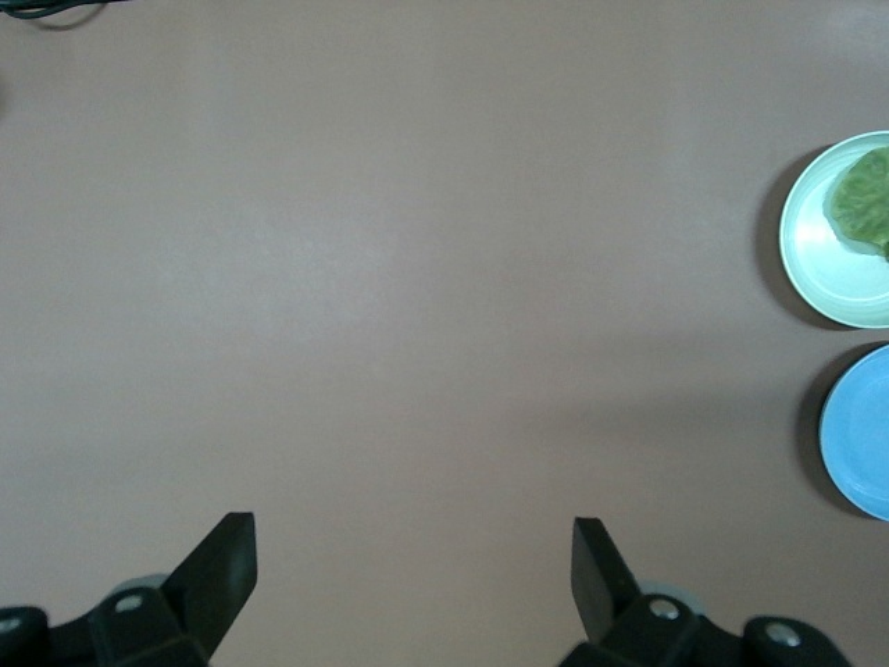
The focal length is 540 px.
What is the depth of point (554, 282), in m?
0.587
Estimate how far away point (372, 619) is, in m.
0.619
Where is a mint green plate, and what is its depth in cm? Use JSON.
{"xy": [841, 274], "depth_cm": 56.8}
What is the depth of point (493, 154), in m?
0.582
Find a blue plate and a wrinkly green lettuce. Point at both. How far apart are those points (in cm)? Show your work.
Blue plate: pixel (856, 409), depth ≈ 56.6 cm
Wrinkly green lettuce: pixel (859, 204), depth ≈ 56.1 cm
Difference in the image plane ≈ 21.5 cm
Depth difference = 56.6 - 56.1 = 0.5 cm
Straight-line distance = √(difference in the image plane² + depth difference²) = √(21.5² + 0.5²) = 21.5 cm
